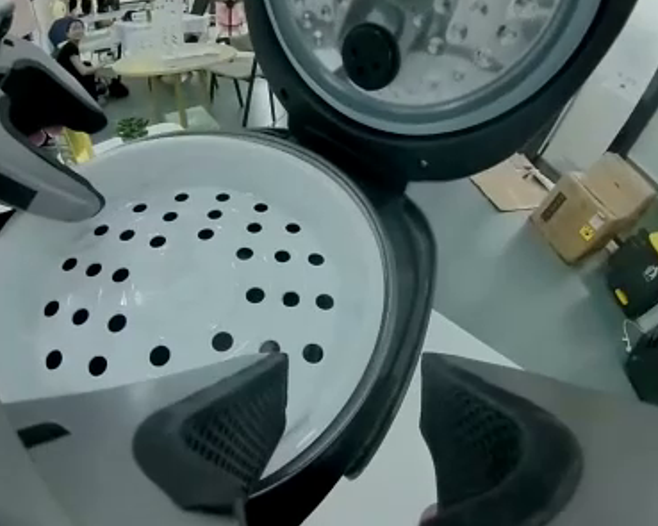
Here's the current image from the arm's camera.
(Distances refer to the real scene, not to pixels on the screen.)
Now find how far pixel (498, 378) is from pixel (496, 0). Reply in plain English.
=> The Euclidean distance from pixel (496, 0) to pixel (498, 378) measures 16.8 cm.
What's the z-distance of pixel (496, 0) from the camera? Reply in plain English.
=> Pixel (496, 0) has a depth from the camera of 7.9 cm.
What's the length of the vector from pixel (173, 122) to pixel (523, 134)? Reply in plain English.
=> A straight line from pixel (173, 122) to pixel (523, 134) would be 167.4 cm long.
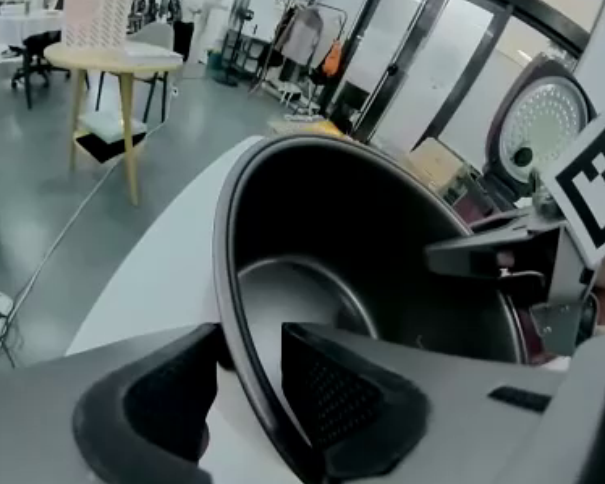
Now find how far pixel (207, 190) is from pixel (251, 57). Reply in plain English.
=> The Euclidean distance from pixel (251, 57) to pixel (207, 190) measures 402.7 cm.
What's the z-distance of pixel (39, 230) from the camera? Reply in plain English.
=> Pixel (39, 230) has a depth from the camera of 69.1 cm.
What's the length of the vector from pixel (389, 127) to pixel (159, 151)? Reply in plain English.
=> A straight line from pixel (389, 127) to pixel (159, 151) would be 283.1 cm long.
